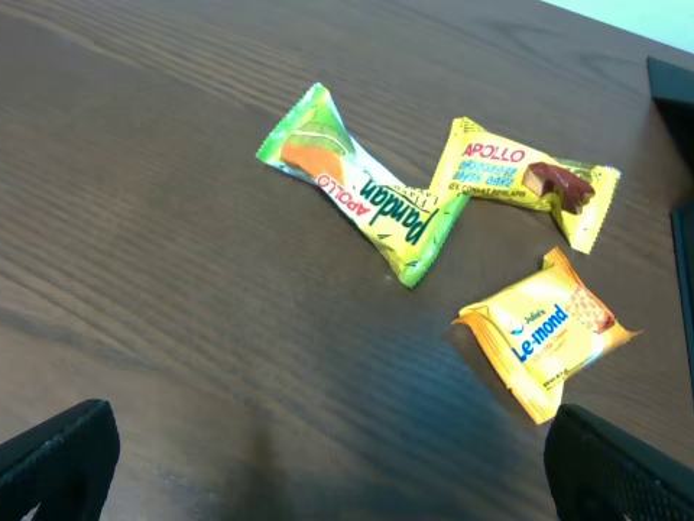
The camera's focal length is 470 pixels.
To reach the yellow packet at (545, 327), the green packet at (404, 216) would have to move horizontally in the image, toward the right.
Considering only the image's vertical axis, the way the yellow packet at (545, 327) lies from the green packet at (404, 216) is down.
